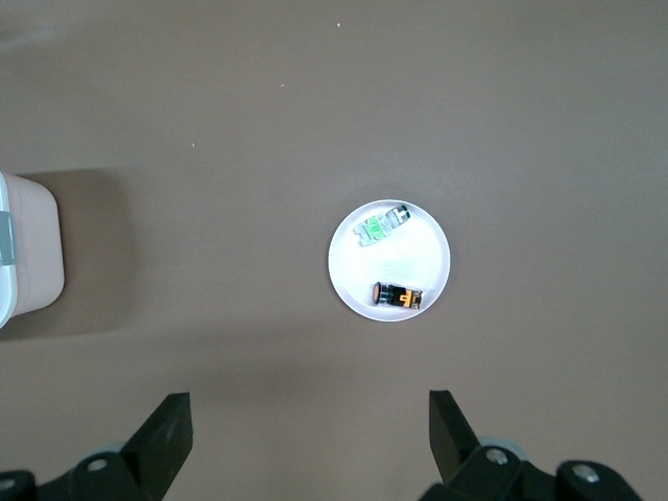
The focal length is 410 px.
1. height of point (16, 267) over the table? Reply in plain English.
Point (16, 267) is 5.3 inches above the table.
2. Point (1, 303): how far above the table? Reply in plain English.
Relative to the table, the height of point (1, 303) is 6.0 inches.
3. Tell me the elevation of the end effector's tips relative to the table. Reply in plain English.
The tool tip's height over the table is 18.3 inches.
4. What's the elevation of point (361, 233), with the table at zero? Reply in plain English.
Measured up from the table, point (361, 233) is at 0.7 inches.
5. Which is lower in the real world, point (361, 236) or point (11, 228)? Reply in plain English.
The one that's lower is point (361, 236).
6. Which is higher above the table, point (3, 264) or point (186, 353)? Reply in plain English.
Of point (3, 264) and point (186, 353), point (3, 264) is higher.
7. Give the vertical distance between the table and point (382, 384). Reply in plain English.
Relative to the table, the height of point (382, 384) is 0.0 inches.
